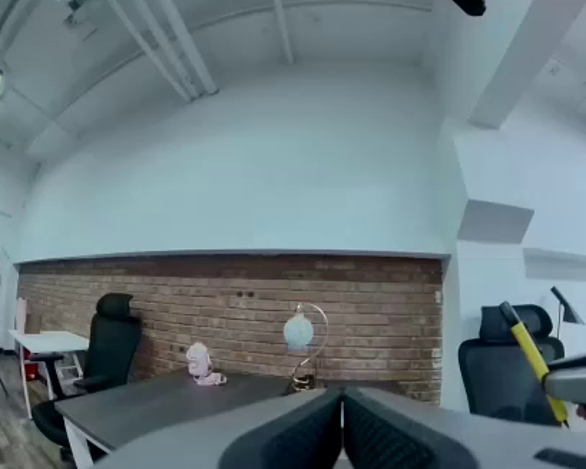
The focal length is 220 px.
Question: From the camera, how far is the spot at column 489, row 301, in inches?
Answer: 27.5 in from the camera.

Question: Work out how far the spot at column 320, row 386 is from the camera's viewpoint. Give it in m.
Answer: 0.800 m from the camera.

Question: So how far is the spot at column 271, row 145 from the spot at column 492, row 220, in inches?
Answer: Somewhere around 50.9 in.

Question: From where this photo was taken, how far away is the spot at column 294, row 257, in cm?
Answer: Roughly 121.0 cm from the viewpoint.

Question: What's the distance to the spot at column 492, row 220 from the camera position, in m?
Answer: About 0.758 m from the camera.

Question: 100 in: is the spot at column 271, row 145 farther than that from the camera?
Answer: No.

